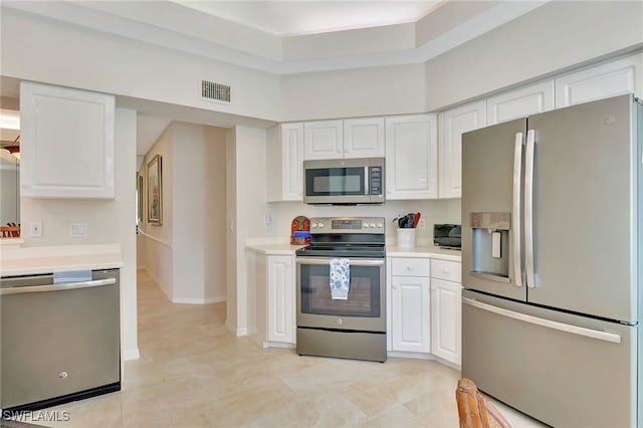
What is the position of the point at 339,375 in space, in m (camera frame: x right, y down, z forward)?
(0.13, 1.24, 2.56)

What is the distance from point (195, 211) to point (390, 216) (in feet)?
9.26

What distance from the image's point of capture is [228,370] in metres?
2.65

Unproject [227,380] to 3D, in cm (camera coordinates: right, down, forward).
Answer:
(-70, 124, 249)

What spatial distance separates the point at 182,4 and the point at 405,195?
7.87ft

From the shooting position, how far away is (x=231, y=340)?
130 inches

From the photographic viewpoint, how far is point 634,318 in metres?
1.54

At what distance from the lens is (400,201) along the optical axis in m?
3.45

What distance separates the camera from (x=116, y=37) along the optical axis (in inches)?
98.9

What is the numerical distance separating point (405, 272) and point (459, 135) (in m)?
1.25

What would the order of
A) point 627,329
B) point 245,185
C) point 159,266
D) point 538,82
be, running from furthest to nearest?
1. point 159,266
2. point 245,185
3. point 538,82
4. point 627,329

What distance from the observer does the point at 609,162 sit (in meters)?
1.60

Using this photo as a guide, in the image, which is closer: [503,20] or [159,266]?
[503,20]

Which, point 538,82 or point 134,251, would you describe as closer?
point 538,82

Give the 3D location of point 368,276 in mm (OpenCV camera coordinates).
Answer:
(394, 530, 2822)

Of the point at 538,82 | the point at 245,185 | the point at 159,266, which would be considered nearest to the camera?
the point at 538,82

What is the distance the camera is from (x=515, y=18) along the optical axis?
7.48ft

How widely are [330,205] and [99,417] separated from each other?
2.49 metres

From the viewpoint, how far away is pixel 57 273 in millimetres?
2115

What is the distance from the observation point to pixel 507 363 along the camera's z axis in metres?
2.02

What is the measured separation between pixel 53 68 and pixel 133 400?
2311 mm

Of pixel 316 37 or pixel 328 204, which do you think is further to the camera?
pixel 328 204

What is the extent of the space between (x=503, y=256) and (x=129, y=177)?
9.61 feet
